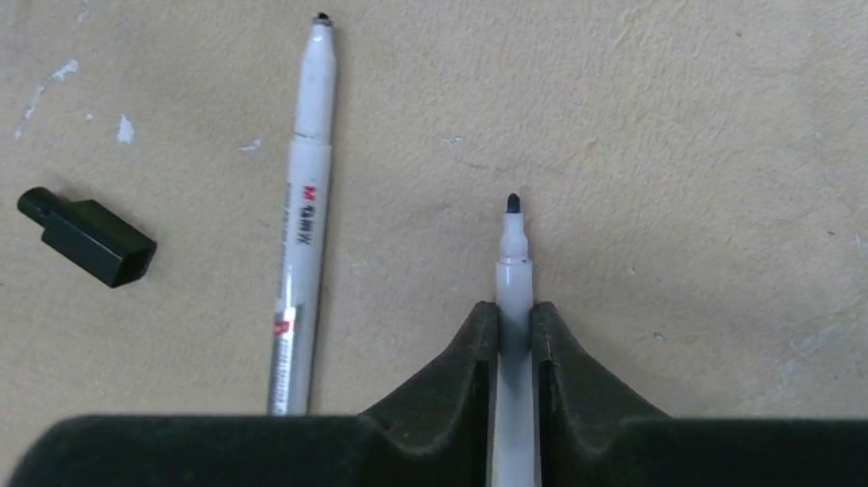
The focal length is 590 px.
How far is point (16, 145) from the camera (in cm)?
16.2
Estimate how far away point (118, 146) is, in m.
0.158
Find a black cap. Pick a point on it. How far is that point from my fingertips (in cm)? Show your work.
Where the fingertips would meet: at (515, 315), depth ≈ 15.0 cm
Black cap: at (99, 242), depth ≈ 15.3 cm
Forward = object depth - fingertip depth = 15.3 - 15.0 = 0.3 cm
Right of the fingertips ≈ -11.0 cm
Down from the fingertips ≈ -1.9 cm
Straight-line distance = √(forward² + right² + down²) = √(0.3² + (-11.0)² + (-1.9)²) = 11.2 cm
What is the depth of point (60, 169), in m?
0.162
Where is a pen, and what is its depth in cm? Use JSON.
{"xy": [516, 455], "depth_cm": 15.2}
